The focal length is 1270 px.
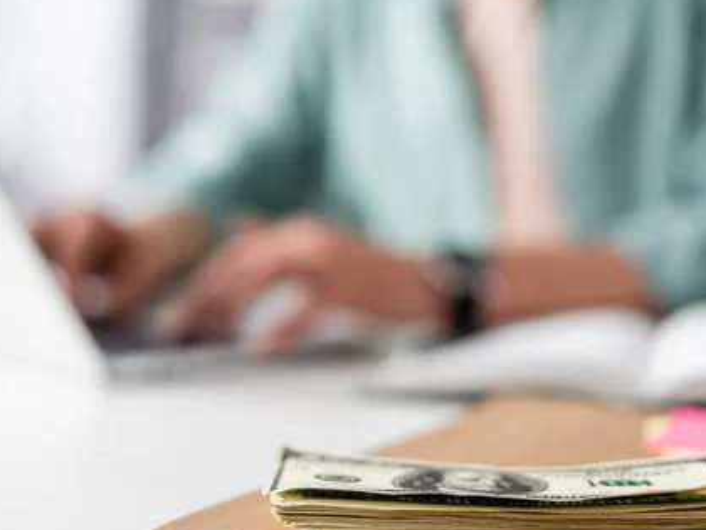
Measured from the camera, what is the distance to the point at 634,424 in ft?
2.60

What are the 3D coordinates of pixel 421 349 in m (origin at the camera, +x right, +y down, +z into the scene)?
(0.06, 0.08, 1.18)

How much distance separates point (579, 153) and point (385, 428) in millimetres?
790

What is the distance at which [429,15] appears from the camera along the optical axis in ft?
5.39

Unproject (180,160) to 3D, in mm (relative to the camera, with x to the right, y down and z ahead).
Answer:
(-240, -145, 1762)

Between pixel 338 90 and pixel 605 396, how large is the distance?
100cm

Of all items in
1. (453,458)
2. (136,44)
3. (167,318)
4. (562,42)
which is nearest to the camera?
(453,458)

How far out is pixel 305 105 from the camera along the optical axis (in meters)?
1.86

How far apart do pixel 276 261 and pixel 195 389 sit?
163mm

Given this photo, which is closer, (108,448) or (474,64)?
(108,448)

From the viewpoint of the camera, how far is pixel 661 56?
1.48 m

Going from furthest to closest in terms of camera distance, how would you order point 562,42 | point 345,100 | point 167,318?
point 345,100 > point 562,42 > point 167,318

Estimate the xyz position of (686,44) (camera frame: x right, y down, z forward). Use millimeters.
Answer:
(377, -249, 1455)

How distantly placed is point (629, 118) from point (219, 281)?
25.1 inches

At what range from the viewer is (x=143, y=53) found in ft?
11.9

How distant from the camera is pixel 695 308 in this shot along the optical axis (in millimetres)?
1136

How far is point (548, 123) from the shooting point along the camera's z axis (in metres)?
1.58

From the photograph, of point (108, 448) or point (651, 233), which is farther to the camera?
point (651, 233)

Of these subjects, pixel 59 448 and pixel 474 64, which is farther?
pixel 474 64

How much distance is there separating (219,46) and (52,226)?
238cm

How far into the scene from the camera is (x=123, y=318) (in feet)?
4.09

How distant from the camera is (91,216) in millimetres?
1256

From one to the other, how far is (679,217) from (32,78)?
2.86 meters
